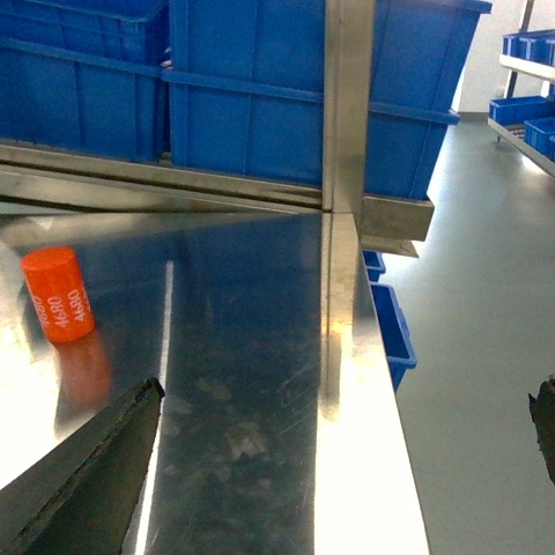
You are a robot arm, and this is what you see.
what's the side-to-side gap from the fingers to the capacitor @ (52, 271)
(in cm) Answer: left by 24 cm
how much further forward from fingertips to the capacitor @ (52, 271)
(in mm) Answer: around 285 mm
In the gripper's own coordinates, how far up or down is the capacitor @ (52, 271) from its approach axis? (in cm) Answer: down by 12 cm
